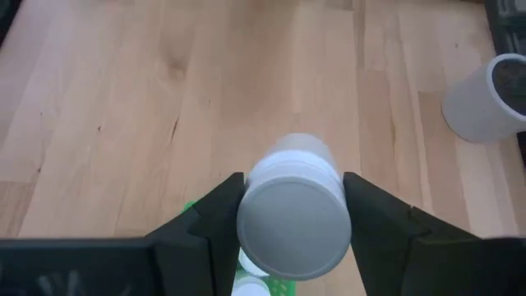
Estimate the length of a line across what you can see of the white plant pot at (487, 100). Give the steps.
Physical span ≈ 10.6 cm
Edge pixels: (484, 65), (484, 142)
Apparent span = 142 - 65 = 77 px
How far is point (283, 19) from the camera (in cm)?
40.5
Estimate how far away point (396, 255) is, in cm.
6.6
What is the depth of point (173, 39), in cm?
37.2
